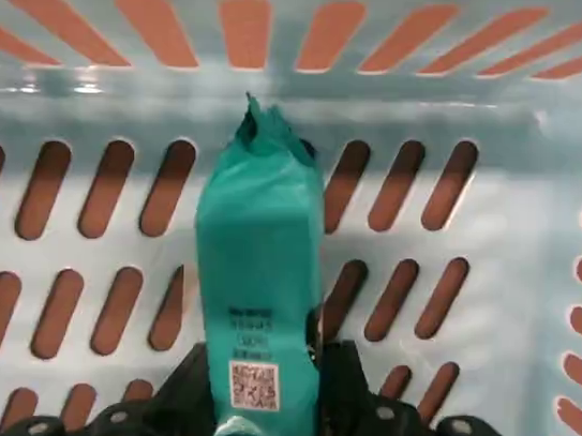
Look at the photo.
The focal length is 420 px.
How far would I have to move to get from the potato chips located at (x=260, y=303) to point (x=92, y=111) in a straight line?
9.6cm
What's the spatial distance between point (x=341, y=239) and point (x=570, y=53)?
9.3cm
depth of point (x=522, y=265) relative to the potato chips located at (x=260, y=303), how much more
6.8cm
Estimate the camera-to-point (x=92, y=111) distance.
14.7cm
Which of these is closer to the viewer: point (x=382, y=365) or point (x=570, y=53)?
point (x=570, y=53)
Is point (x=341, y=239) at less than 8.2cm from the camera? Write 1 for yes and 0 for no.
0
